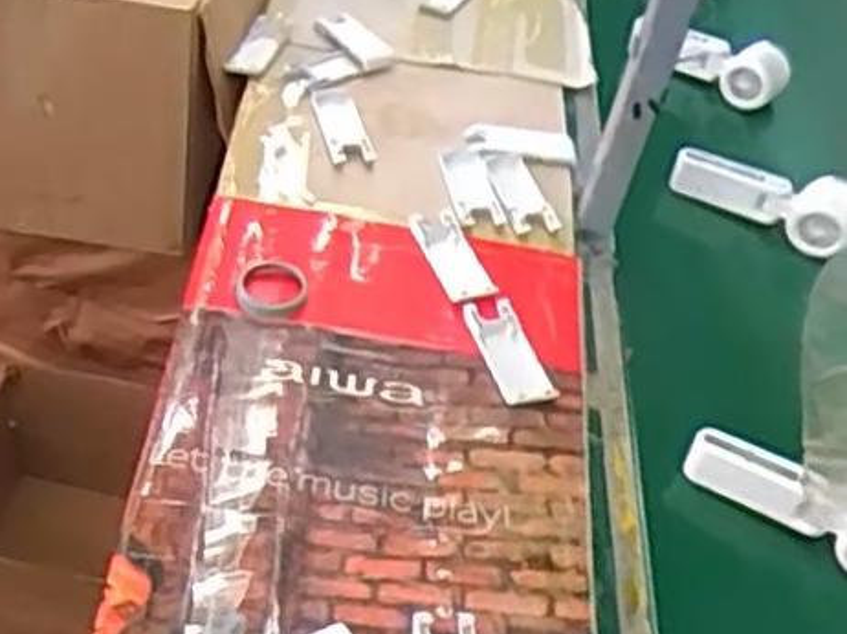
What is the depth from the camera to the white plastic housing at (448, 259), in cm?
98.6
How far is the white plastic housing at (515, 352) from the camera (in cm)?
91.0
